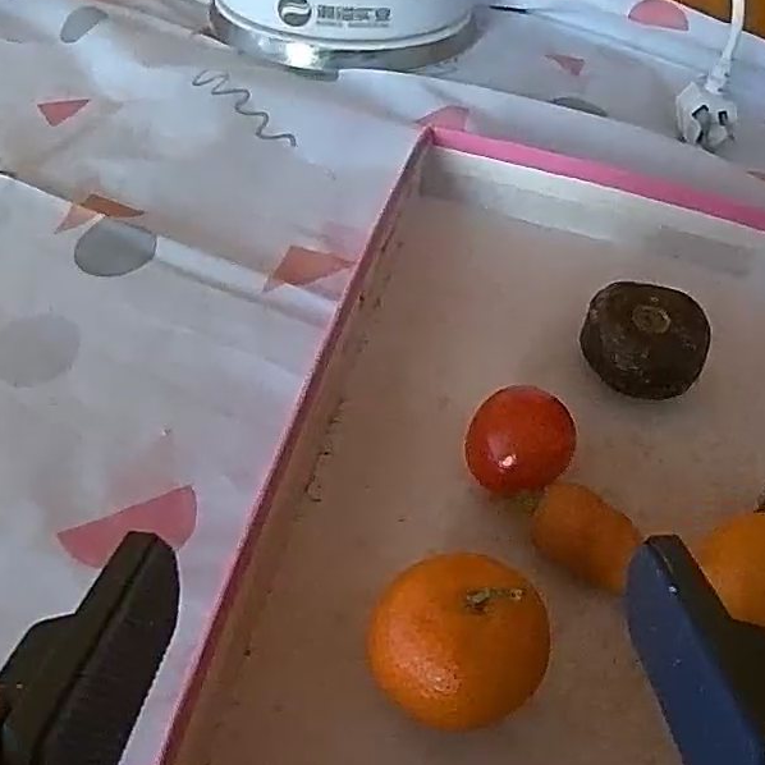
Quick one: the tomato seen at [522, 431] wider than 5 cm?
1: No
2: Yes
1
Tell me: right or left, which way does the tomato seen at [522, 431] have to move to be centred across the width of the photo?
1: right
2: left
2
